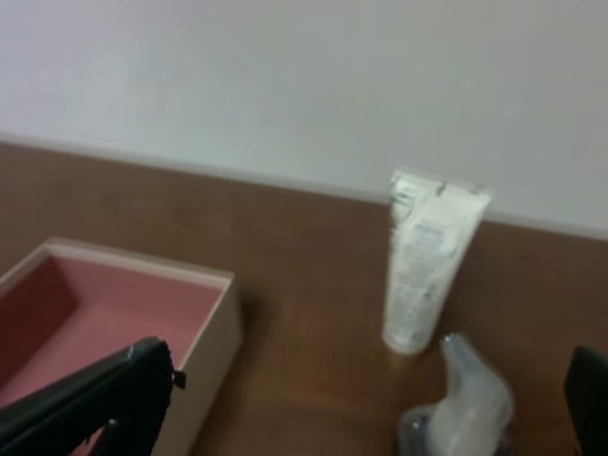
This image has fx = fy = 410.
[request] If the white tube at [438, 207] switched sides relative to the gripper, would it end up on the camera's left?
[reply] yes
[request] Would turning the camera right swing it toward or away from the white tube at [438, 207]?
[reply] toward
